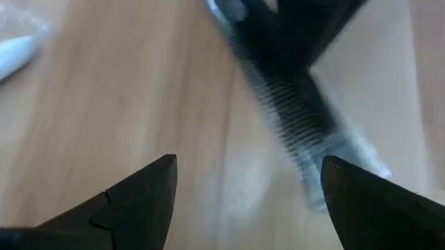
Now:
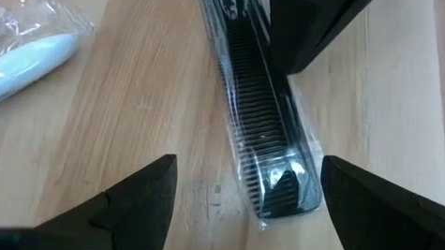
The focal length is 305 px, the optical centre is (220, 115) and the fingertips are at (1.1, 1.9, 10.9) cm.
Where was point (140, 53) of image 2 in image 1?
[104, 53]
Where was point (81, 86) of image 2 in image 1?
[43, 89]
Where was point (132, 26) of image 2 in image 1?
[95, 26]
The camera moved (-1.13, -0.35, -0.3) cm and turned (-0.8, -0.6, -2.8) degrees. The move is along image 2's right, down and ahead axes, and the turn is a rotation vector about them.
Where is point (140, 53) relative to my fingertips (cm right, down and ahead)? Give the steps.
Match in image 1: (104, 53)
Lens distortion: small
With the camera's turn undone = (104, 53) rotated by (0.8, 0.6, 2.8) degrees = (111, 43)
Shift in x = 111 - 140 = -29 px
Pixels from centre = 111 - 220 = -109 px
Depth = (focal length × move right - pixels from centre × move ahead) / shift = (305 × (-1.13) - (-109) × (-0.3)) / (-29) = (-344.65 - 32.7) / (-29) = -377.35 / (-29) = 13.0 cm
Right of the camera = (x - centre x) × depth / focal length = (140 - 220) × 13.0 / 305 = -3.4 cm
Down from the camera = (y - centre y) × depth / focal length = (53 - 115) × 13.0 / 305 = -2.6 cm
Offset = (right, down, depth) - fingertips = (-3.4, -2.6, 13.0) - (1.1, 1.9, 10.9) = (-4.5, -4.5, 2.1) cm
Is that point where the fingertips would close? no
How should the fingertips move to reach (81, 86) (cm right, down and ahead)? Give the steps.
Match in image 1: (43, 89)
Lens distortion: small
With the camera's turn undone = (43, 89) rotated by (0.8, 0.6, 2.8) degrees = (49, 76)
Shift in x = 49 - 81 = -32 px
Pixels from centre = 49 - 220 = -171 px
Depth = (focal length × move right - pixels from centre × move ahead) / shift = (305 × (-1.13) - (-171) × (-0.3)) / (-32) = (-344.65 - 51.3) / (-32) = -395.95 / (-32) = 12.4 cm
Right of the camera = (x - centre x) × depth / focal length = (81 - 220) × 12.4 / 305 = -5.7 cm
Down from the camera = (y - centre y) × depth / focal length = (86 - 115) × 12.4 / 305 = -1.2 cm
Offset = (right, down, depth) - fingertips = (-5.7, -1.2, 12.4) - (1.1, 1.9, 10.9) = (-6.8, -3.1, 1.5) cm
Is that point where the fingertips would close? no
